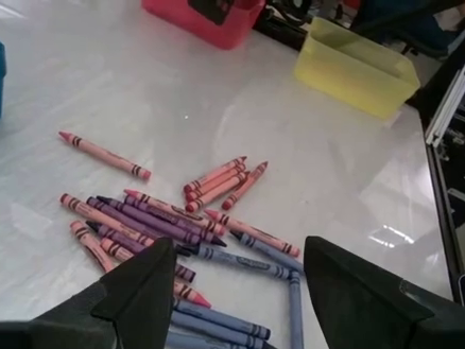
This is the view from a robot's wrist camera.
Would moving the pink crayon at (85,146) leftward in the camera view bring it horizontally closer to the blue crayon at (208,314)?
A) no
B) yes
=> A
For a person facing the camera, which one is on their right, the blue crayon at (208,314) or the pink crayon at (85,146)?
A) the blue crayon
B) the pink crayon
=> B
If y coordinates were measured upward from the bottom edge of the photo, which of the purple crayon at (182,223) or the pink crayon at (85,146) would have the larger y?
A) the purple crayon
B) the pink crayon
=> B
